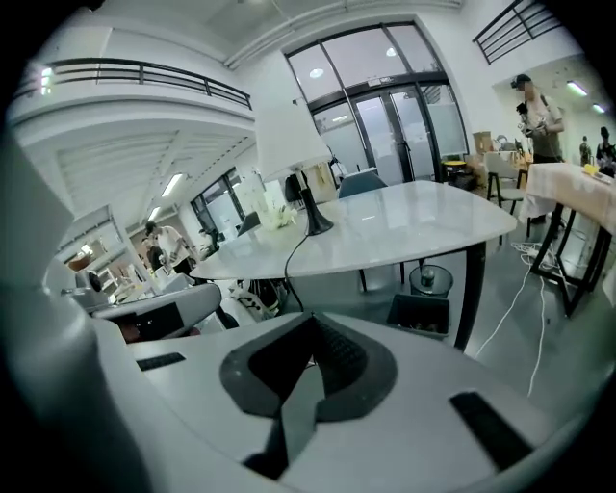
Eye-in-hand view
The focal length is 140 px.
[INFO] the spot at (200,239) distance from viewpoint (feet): 16
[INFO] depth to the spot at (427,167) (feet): 8
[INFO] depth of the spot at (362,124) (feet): 9
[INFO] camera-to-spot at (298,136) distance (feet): 1
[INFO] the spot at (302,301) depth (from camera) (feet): 4
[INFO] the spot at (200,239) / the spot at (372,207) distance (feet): 21
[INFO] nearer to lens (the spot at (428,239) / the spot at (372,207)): spot at (428,239)
